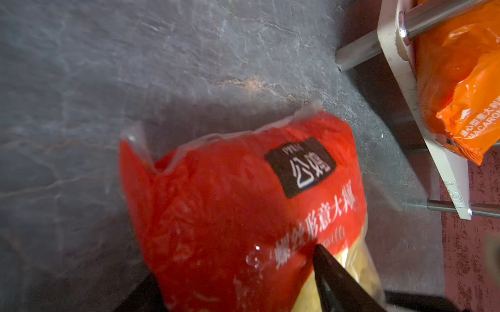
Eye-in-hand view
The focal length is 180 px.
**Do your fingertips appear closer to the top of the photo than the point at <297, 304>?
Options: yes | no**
yes

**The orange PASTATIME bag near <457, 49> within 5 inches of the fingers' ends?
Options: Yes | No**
No

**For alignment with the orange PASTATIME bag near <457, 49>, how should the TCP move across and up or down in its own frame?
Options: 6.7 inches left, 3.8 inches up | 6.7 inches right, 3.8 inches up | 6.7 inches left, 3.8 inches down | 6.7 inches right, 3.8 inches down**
6.7 inches right, 3.8 inches up

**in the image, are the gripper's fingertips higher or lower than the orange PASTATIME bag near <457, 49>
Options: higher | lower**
lower

